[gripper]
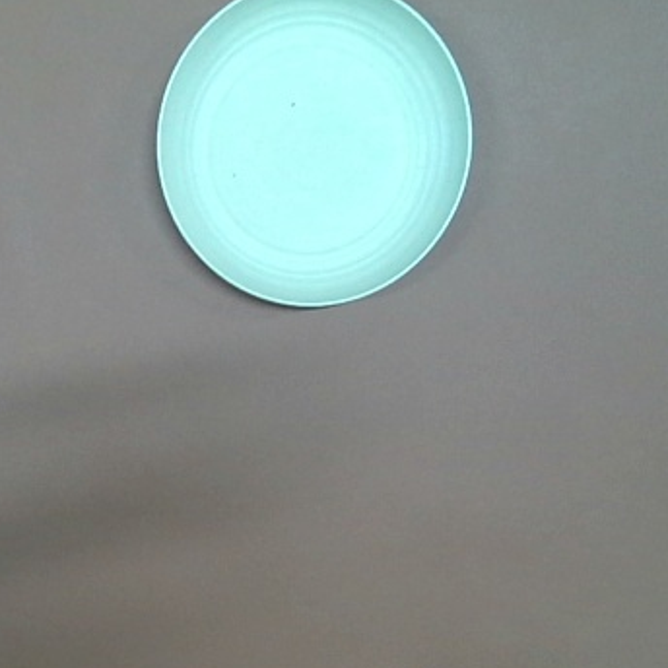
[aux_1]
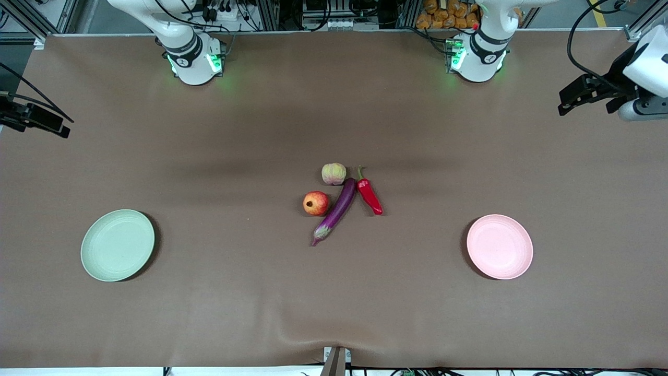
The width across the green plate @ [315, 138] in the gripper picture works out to 22.8 cm.
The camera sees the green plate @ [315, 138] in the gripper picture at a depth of 55.1 cm.
